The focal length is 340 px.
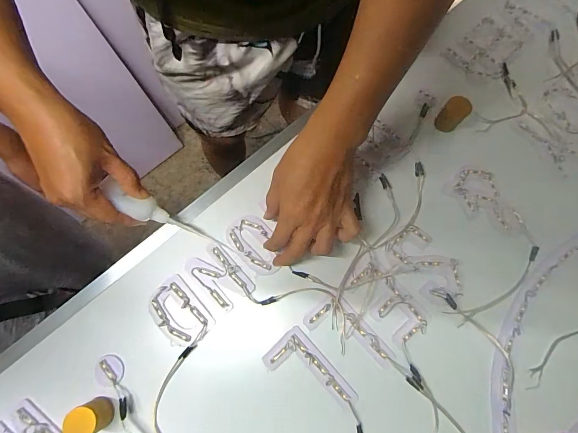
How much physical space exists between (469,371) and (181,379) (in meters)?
0.349

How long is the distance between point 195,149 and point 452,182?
3.418 feet

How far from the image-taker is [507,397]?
39.7 centimetres

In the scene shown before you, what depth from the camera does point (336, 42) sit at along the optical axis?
20.13 inches

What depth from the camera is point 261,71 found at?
1.706 ft

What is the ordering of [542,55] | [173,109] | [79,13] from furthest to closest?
[173,109] > [79,13] > [542,55]

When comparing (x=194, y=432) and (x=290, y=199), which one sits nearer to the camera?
(x=290, y=199)

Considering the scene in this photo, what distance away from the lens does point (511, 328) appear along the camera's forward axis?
420 millimetres

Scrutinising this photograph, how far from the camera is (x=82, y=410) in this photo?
358 millimetres

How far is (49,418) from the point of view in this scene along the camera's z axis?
0.386 m

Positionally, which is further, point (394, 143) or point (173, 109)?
point (173, 109)

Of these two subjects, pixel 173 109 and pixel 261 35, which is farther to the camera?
pixel 173 109

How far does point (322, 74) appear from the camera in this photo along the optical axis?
0.586 metres

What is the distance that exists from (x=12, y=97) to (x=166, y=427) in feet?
1.223

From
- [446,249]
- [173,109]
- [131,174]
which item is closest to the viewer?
[131,174]

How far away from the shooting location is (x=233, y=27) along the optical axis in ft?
1.421

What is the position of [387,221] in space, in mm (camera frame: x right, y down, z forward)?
(129, 7, 448)

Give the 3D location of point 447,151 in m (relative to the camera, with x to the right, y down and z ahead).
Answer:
(0.224, -0.092, 0.481)

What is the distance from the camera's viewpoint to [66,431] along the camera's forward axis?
34.5cm

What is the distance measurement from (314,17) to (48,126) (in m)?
0.348

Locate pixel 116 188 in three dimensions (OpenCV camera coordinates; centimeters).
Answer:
(-19.1, -3.1, 37.6)

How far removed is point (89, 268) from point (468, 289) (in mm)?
653

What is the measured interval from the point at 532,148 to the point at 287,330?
0.422 m
